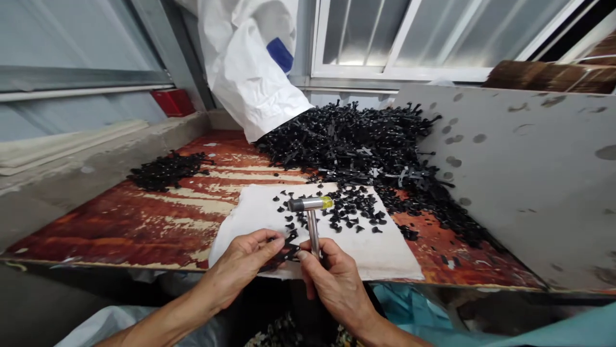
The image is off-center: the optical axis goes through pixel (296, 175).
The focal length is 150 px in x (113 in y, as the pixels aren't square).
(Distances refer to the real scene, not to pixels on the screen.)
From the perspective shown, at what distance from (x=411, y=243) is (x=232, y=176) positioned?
0.498 metres

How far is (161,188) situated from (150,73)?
2.074ft

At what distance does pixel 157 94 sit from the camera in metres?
0.632

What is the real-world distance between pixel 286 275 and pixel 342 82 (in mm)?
967

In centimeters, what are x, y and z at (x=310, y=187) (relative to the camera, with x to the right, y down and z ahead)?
(3.7, 4.4, 40.7)

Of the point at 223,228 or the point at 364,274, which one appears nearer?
the point at 364,274

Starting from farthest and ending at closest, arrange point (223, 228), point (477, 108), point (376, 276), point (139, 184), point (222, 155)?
point (222, 155) → point (139, 184) → point (477, 108) → point (223, 228) → point (376, 276)

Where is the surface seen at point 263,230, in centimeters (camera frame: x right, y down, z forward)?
(-5.3, 11.6, 23.5)

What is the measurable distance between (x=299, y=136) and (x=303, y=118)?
0.264ft

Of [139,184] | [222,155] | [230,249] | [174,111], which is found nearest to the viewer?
[230,249]

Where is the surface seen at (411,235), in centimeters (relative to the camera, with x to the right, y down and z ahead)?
(23.1, 16.3, 30.2)

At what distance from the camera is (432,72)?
655 mm

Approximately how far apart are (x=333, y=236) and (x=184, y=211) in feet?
1.139

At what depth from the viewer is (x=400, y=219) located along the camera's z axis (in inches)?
13.56

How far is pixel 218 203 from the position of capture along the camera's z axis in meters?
0.375

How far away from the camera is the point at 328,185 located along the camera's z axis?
41.2 cm

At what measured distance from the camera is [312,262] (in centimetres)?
19.6

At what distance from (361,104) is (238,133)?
705 millimetres

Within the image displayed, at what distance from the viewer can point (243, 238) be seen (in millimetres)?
211

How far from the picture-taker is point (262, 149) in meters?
0.633

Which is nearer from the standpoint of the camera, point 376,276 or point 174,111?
point 376,276

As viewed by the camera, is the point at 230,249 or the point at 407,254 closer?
the point at 230,249

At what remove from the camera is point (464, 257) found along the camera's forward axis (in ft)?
0.902
